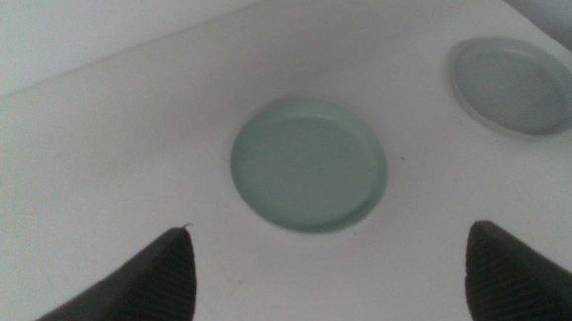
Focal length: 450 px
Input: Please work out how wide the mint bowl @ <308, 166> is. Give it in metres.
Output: About 0.183 m
